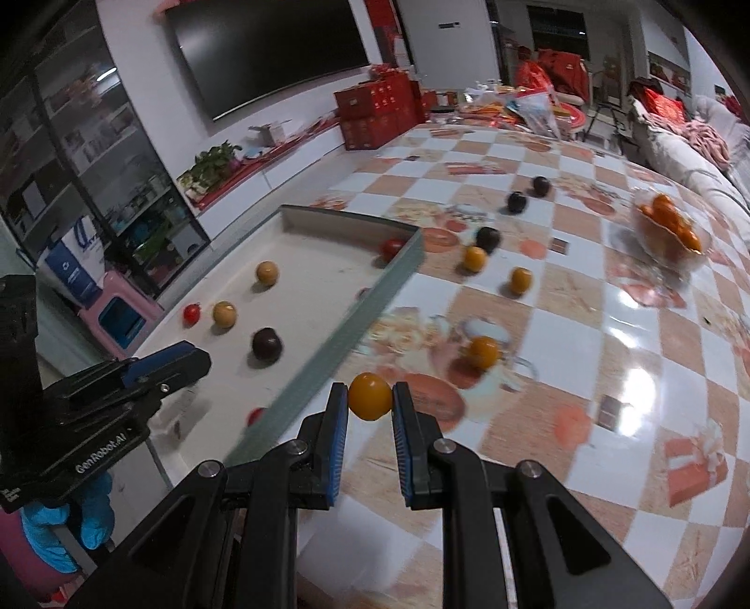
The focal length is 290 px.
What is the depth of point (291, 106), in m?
1.82
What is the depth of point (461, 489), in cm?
6.1
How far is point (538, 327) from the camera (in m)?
0.19
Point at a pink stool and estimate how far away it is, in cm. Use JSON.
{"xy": [123, 315], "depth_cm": 101.4}
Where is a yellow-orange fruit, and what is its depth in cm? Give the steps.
Pixel: (370, 396)
Opposite edges: (370, 372), (370, 421)
Size in the image = 421 - 372 = 49 px
Physical size ≈ 2.1 cm
Depth = focal length * physical size / size in the image = 290 * 2.1 / 49 = 12.4 cm
